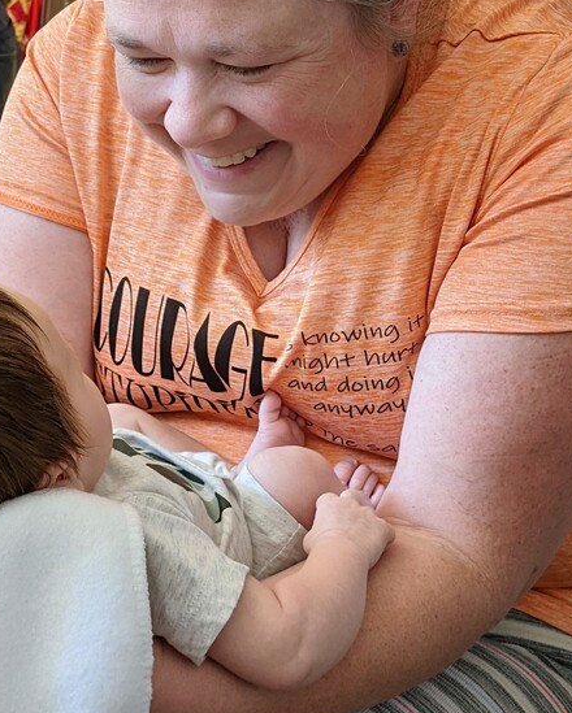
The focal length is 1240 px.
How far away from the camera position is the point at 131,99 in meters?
1.00

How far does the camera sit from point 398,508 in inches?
38.3

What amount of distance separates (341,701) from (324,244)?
378mm

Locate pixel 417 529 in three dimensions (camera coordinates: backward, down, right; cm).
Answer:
(-95, 13, 10)

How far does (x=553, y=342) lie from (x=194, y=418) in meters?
0.38

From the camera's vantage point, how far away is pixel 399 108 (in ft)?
3.40

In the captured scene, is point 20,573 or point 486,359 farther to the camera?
point 486,359

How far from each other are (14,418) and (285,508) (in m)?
0.28

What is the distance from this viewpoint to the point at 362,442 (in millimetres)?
1091

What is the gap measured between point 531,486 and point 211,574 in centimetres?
27

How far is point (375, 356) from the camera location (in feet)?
3.39

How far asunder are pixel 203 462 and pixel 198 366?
0.29ft

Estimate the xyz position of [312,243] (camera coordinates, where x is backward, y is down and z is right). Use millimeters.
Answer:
(-1060, -96, 23)

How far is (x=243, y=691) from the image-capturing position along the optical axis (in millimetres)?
813

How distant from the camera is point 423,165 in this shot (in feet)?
3.31

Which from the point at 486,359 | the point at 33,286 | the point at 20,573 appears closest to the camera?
the point at 20,573

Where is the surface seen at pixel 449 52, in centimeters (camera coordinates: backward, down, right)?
(-103, -25, 14)

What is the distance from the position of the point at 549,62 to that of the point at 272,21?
235 millimetres

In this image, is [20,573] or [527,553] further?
[527,553]

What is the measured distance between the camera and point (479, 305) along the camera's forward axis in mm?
935

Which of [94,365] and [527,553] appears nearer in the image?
[527,553]

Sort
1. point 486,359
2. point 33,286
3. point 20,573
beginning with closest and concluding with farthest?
point 20,573
point 486,359
point 33,286

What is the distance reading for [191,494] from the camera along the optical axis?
37.4 inches
